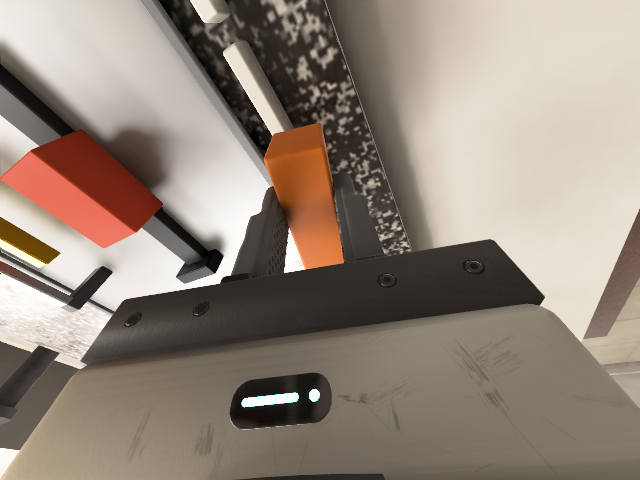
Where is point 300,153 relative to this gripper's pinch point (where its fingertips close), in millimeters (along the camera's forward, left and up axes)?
(-38, 3, 11)

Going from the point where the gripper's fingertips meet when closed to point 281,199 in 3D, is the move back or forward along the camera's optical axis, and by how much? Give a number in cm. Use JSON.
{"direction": "back", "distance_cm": 2.2}

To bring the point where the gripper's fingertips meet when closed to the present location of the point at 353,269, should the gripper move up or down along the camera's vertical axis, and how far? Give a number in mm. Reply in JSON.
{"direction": "down", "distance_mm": 37}

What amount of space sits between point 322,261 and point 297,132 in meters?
0.079

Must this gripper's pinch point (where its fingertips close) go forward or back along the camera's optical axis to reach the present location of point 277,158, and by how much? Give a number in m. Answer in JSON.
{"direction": "back", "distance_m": 0.036}

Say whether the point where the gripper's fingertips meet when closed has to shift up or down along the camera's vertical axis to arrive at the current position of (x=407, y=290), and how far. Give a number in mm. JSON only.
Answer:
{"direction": "down", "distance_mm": 41}

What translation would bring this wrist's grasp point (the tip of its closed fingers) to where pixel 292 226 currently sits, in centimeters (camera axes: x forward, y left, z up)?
(-1.1, 1.0, -2.1)

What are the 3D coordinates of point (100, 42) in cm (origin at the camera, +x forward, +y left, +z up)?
(16.6, 15.2, 13.7)

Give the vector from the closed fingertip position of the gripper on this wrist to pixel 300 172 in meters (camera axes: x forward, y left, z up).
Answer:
(-0.032, 0.004, 0.004)

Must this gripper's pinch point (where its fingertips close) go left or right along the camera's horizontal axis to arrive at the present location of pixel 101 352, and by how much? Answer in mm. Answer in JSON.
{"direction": "left", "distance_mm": 50}

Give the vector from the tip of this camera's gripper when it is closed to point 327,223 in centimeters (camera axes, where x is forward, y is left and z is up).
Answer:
(-1.1, -1.0, -2.0)

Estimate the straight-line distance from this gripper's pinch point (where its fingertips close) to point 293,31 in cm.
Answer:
11.6

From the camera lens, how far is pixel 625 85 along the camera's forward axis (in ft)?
0.668

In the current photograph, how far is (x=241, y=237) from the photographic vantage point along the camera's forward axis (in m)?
0.284

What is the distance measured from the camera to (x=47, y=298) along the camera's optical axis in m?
0.283

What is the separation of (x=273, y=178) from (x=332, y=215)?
38mm

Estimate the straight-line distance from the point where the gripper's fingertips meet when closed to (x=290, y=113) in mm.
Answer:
94

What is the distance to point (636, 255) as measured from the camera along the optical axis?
146.2 centimetres

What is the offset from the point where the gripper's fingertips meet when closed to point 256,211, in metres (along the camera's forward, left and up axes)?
(0.107, 0.062, 0.002)

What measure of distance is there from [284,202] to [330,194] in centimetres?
2.5
